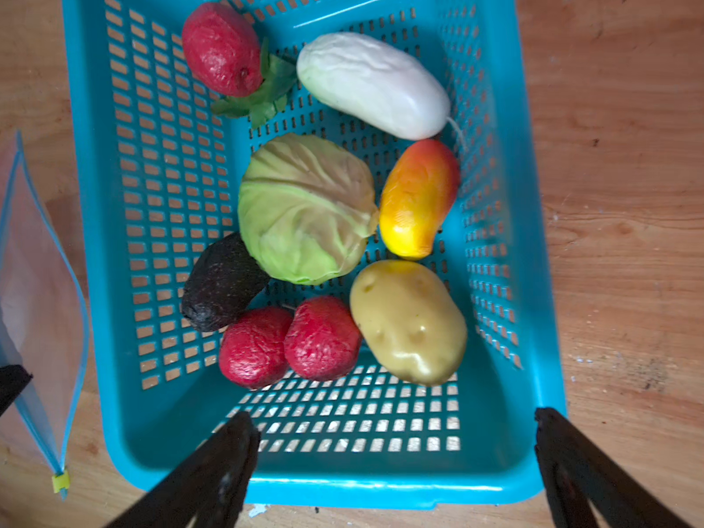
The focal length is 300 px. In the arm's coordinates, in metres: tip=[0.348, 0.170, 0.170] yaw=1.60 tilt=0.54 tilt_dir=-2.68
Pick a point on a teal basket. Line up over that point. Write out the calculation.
Teal basket: pixel (396, 480)
Going straight down, the gripper lands at: (430, 342)
Error right in the image ≈ -0.013 m
Error up in the image ≈ -0.054 m
Image right, in the arm's axes = (cos(yaw), sin(yaw)) = (cos(1.60), sin(1.60)) = (-0.029, 1.000)
Image up, in the arm's axes = (-sin(yaw), cos(yaw)) = (-1.000, -0.029)
Move = error right × image right + error up × image up = -0.013 × (-0.029, 1.000) + (-0.054) × (-1.000, -0.029) = (0.054, -0.011) m
New position = tip + move = (0.348, 0.170) + (0.054, -0.011) = (0.402, 0.159) m
Distance to move = √(0.054² + (-0.011)²) = 0.055 m
Already lined up (within 0.02 m)? 0.055 ≥ 0.02, so no
